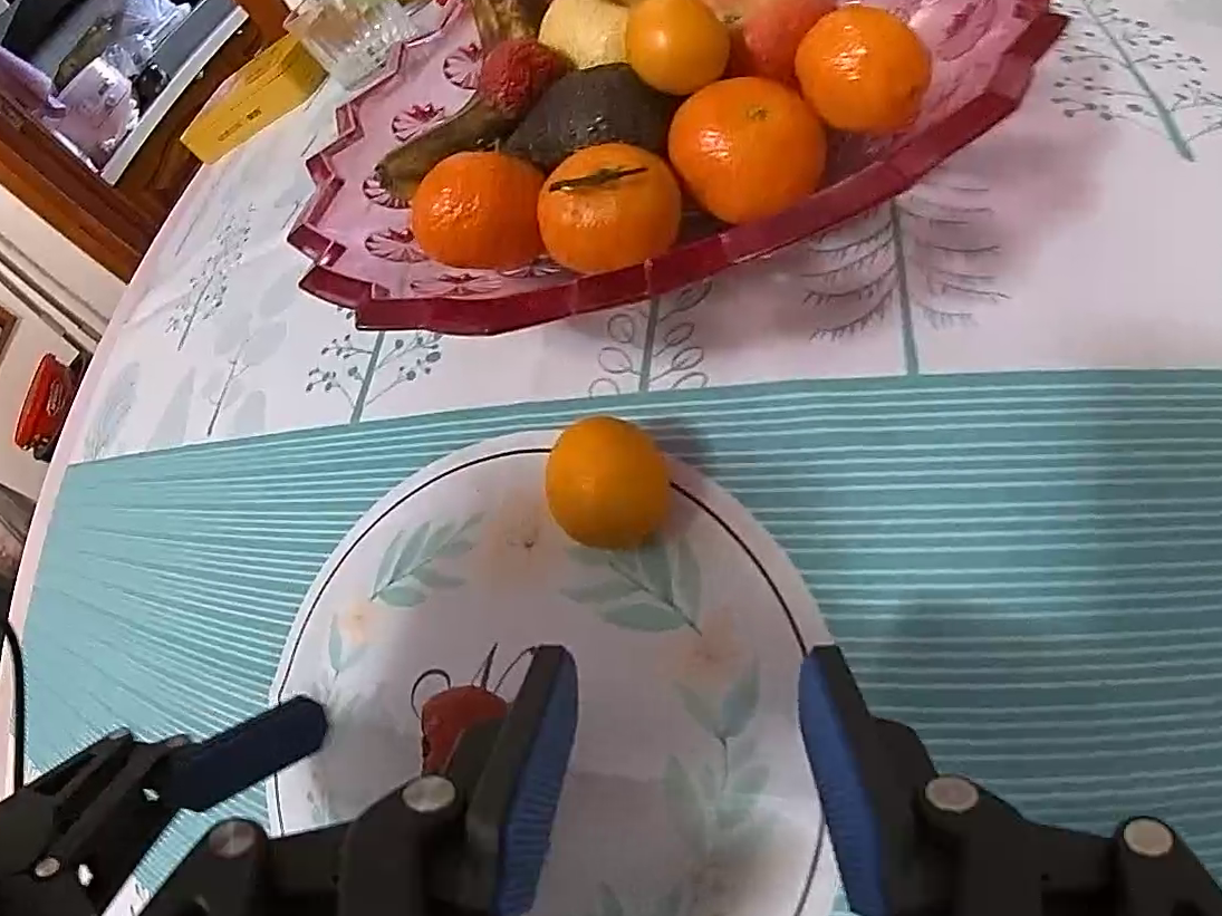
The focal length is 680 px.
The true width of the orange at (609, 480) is 3.3 cm.
